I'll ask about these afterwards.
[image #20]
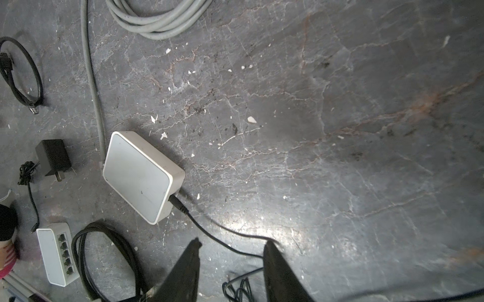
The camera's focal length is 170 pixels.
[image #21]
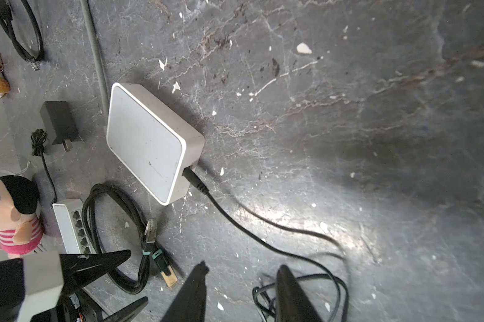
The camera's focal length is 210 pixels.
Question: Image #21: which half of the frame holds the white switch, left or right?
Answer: Left

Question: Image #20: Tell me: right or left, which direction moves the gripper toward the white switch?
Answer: Left

